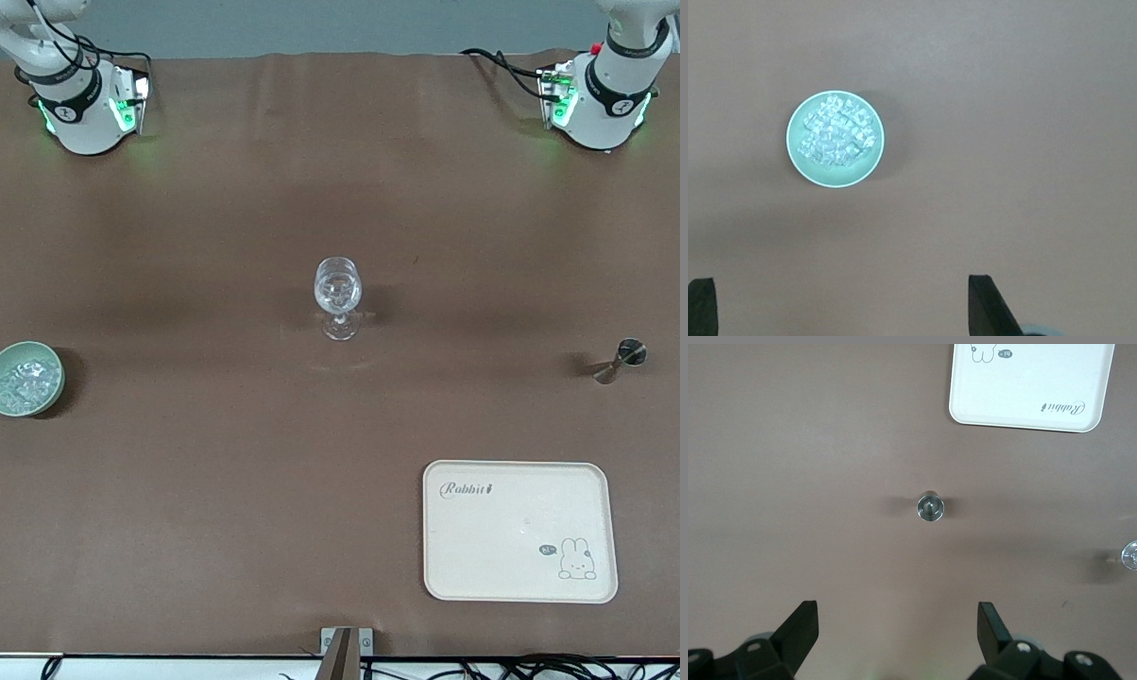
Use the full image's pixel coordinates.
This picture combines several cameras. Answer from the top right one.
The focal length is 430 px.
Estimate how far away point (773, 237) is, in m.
0.65
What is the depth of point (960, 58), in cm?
62.7
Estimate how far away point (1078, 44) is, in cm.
62.4
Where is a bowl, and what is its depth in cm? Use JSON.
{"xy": [836, 178], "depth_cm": 60.6}
